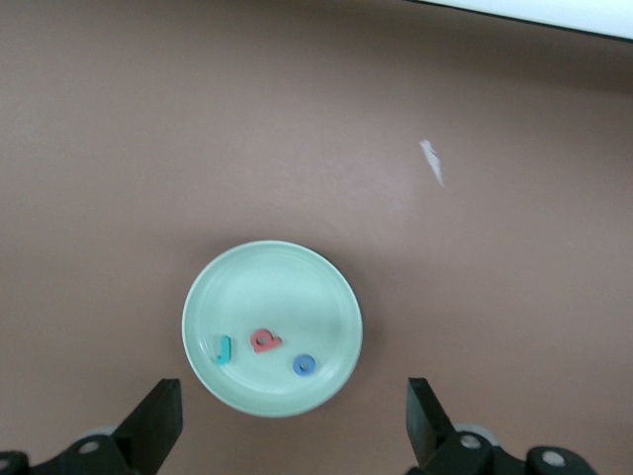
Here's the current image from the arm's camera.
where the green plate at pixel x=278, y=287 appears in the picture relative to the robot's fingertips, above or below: above
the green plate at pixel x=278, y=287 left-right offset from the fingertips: 3.7 centimetres to the left
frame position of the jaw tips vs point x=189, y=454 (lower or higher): higher
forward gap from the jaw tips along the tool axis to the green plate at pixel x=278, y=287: 27.3 centimetres
